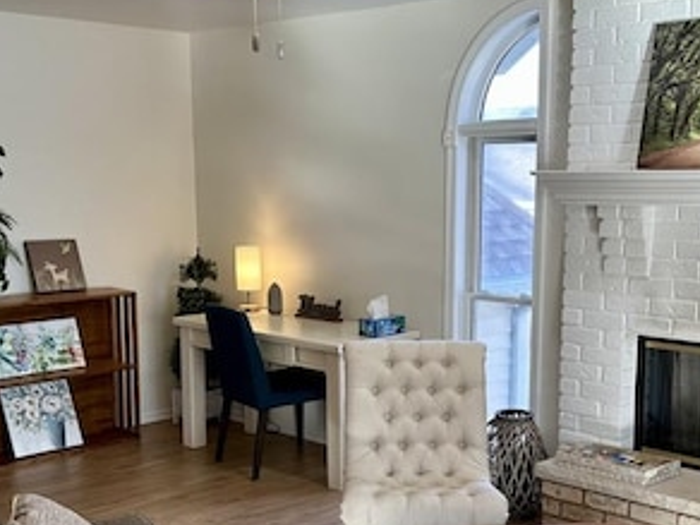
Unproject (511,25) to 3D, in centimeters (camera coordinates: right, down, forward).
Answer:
(78, -114, 488)

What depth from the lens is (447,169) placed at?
16.9ft

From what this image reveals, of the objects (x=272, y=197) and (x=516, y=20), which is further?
(x=272, y=197)

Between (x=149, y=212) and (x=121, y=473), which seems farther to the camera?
(x=149, y=212)

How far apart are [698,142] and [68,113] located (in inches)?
147

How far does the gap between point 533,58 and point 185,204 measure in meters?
2.72

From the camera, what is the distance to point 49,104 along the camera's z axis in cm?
601

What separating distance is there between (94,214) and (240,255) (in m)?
0.96

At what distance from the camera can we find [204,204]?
21.9 ft

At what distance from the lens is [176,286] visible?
21.8ft

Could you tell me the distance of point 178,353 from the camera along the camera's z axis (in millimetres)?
6464

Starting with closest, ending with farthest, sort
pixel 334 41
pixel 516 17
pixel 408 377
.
pixel 408 377
pixel 516 17
pixel 334 41

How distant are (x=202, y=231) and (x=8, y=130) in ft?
4.63

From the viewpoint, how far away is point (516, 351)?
5.11 metres

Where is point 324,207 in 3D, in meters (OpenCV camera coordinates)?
(-0.14, -0.31, 5.83)

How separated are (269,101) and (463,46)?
1515 millimetres

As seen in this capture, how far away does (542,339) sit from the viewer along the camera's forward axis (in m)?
4.81

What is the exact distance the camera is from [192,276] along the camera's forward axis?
21.2 feet

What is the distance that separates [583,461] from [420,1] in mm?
2467

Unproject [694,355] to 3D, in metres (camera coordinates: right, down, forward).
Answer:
(1.51, 0.41, 4.28)

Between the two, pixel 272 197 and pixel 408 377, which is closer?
pixel 408 377

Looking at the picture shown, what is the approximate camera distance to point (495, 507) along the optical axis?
3573 mm

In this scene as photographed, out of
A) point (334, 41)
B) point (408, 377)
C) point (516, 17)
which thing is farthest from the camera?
point (334, 41)
